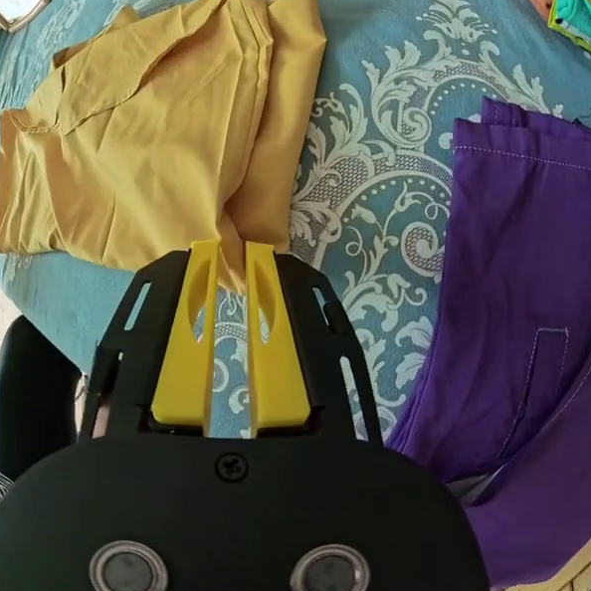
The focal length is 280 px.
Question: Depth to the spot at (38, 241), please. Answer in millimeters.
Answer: Looks like 310 mm.

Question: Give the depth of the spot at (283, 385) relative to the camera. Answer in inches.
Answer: Its depth is about 2.8 in.

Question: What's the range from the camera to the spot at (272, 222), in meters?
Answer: That's 0.215 m.

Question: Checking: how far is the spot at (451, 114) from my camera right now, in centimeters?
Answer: The spot at (451, 114) sits about 17.9 cm away.

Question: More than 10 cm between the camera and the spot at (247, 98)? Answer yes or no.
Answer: yes

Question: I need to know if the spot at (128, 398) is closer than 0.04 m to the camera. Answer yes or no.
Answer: no

